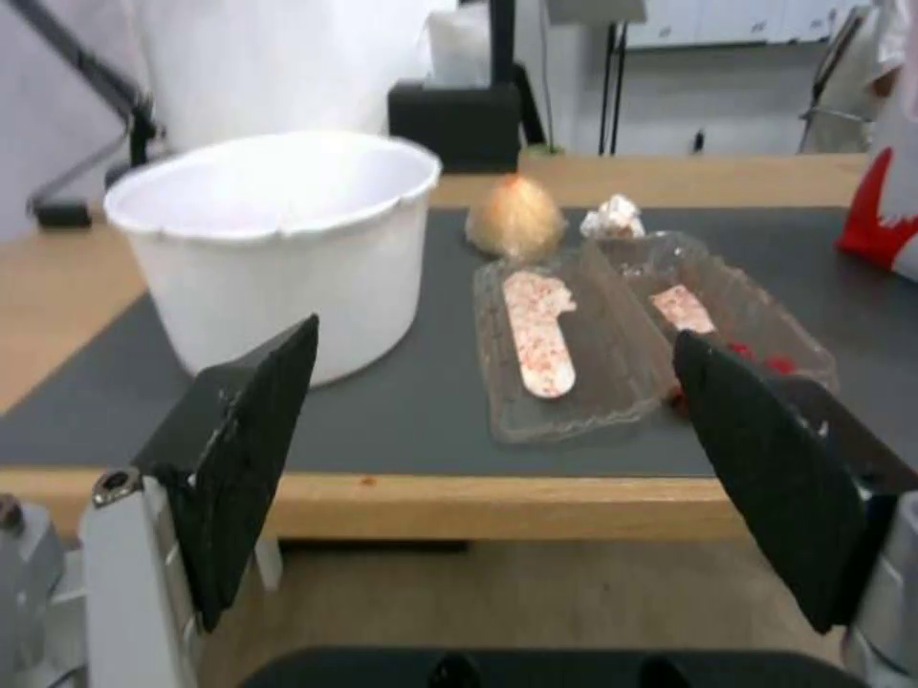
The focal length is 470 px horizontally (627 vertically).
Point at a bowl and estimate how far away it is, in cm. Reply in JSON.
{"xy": [277, 243], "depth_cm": 25.0}
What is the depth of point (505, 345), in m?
0.343
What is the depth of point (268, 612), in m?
1.088
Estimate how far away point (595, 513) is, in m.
0.246
